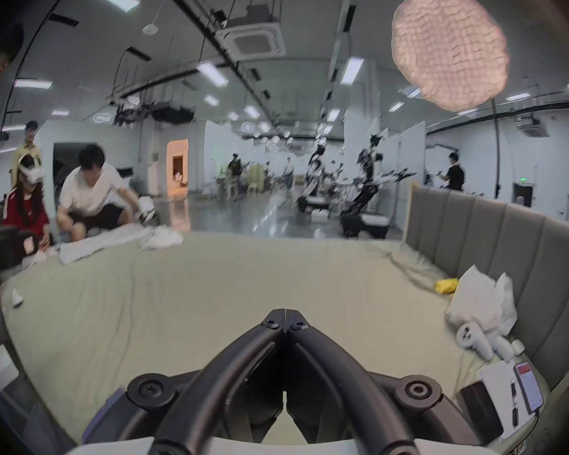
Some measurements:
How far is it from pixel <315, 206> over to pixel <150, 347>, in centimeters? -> 388.2 cm
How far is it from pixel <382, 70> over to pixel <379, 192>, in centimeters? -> 456.9 cm
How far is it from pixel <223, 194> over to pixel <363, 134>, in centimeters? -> 482.7 cm
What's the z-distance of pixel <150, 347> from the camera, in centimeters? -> 30.0 cm
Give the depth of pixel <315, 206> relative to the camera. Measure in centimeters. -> 400.4 cm
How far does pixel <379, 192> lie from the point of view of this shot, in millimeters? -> 4030 mm
